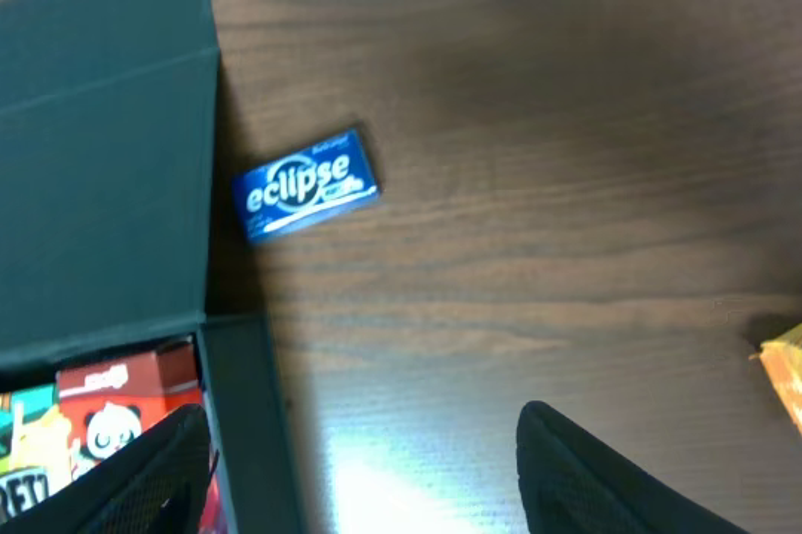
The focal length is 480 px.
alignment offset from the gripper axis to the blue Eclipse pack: left 2.7 centimetres, then up 0.0 centimetres
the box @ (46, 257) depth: 24.7 centimetres
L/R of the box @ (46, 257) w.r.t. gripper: left
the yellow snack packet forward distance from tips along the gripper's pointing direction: 11.7 centimetres
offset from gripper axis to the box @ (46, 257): left 16.1 centimetres, then down 2.8 centimetres
